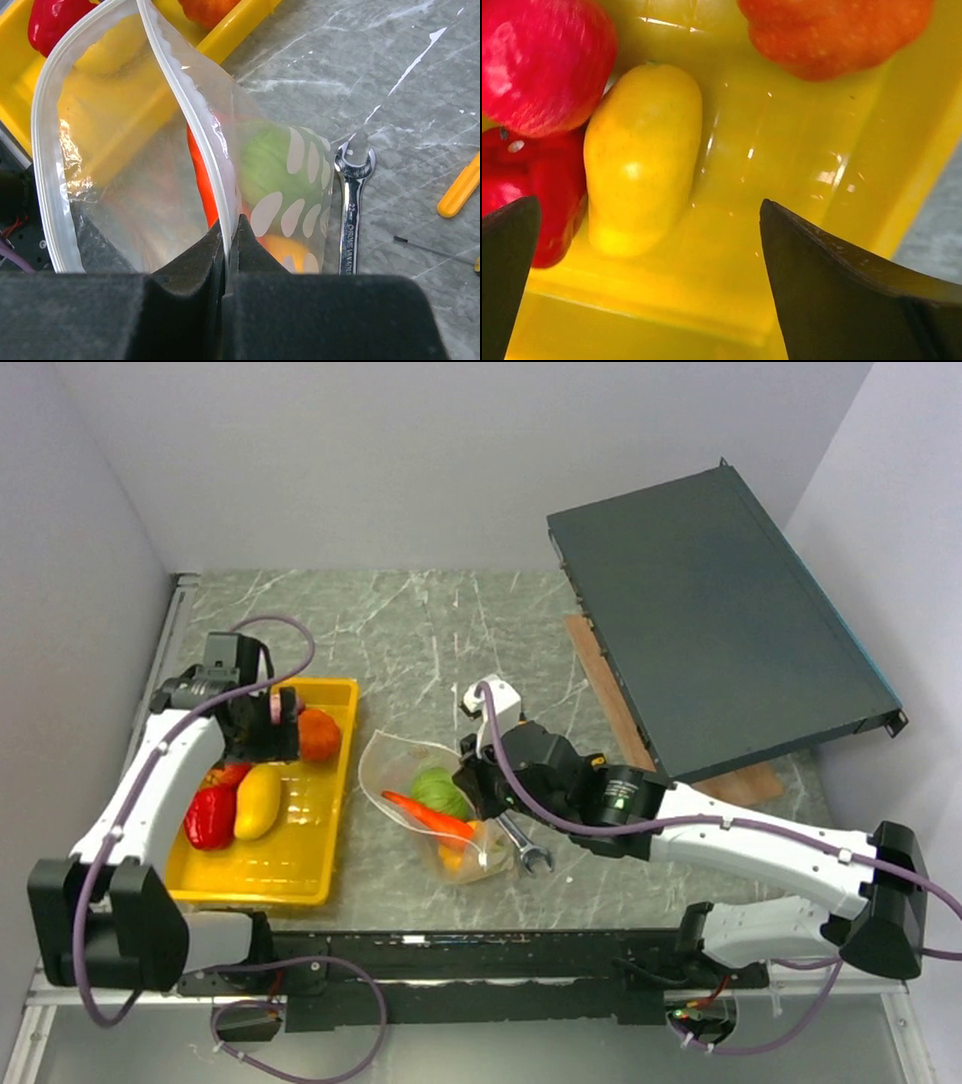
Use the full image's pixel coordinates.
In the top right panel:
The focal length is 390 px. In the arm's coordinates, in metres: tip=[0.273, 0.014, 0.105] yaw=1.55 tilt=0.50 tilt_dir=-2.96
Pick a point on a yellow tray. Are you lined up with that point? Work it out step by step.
Yellow tray: at (916, 151)
Going straight down, the gripper lands at: (663, 161)
Error right in the image ≈ 0.115 m
Error up in the image ≈ 0.012 m
Image right, in the arm's axes = (cos(yaw), sin(yaw)) = (cos(1.55), sin(1.55)) = (0.021, 1.000)
Image up, in the arm's axes = (-sin(yaw), cos(yaw)) = (-1.000, 0.021)
Move = error right * image right + error up * image up = 0.115 * (0.021, 1.000) + 0.012 * (-1.000, 0.021) = (-0.010, 0.115) m
Goal = tip + move = (0.273, 0.014) + (-0.010, 0.115) = (0.263, 0.129) m
Length of the move = sqrt((-0.010)^2 + 0.115^2) = 0.115 m
Lined up (within 0.02 m)? 0.115 >= 0.02, so no
